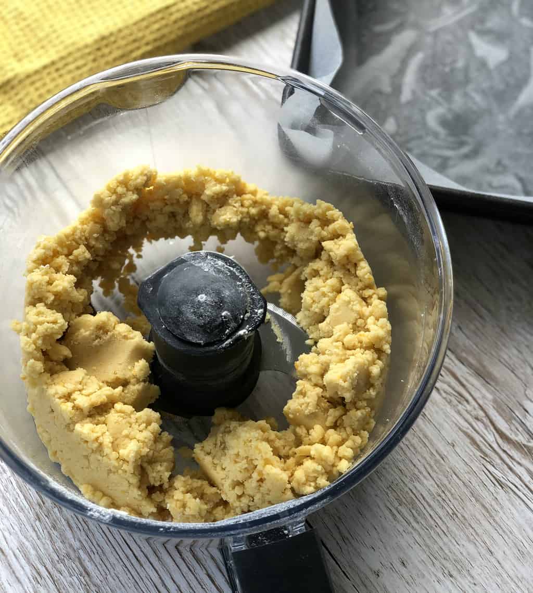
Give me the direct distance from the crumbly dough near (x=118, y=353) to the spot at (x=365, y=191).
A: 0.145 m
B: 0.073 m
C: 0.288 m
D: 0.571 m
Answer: A
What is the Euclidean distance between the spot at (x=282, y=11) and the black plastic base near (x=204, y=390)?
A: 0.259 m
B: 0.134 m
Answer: A
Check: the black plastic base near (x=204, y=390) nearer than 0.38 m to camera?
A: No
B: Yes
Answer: A
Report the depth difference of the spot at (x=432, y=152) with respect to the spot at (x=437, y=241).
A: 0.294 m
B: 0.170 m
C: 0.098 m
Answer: B
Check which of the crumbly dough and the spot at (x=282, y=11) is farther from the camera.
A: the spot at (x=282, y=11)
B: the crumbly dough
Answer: A
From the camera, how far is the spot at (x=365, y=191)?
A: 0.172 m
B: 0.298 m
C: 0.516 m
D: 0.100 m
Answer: C
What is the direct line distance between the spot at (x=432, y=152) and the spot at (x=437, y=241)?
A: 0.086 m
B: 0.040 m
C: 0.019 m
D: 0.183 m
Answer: D
